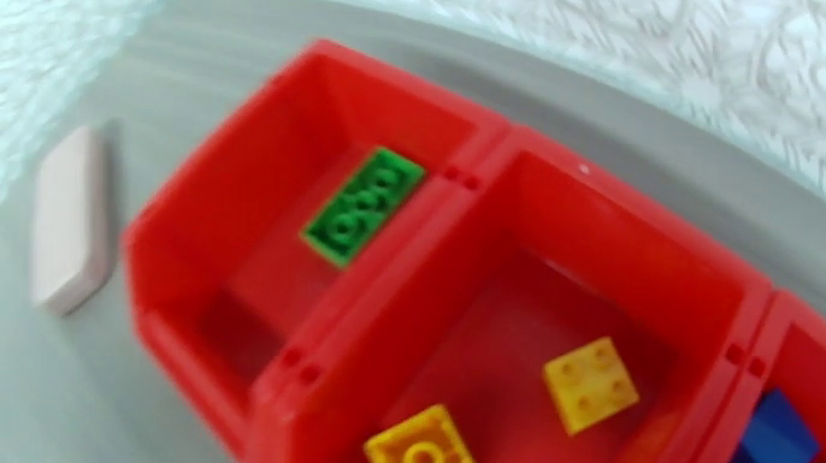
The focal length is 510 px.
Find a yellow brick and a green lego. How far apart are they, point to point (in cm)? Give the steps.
Yellow brick: pixel (590, 383), depth ≈ 20.9 cm
Green lego: pixel (376, 190), depth ≈ 24.8 cm
Difference in the image plane ≈ 13.4 cm
Depth difference = 24.8 - 20.9 = 3.9 cm
Total distance = √(difference in the image plane² + depth difference²) = √(13.4² + 3.9²) = 14.0 cm
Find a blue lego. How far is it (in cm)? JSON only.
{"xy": [777, 449], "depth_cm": 17.9}
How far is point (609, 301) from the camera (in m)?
0.24
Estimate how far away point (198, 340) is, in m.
0.23
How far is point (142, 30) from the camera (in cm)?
38.9
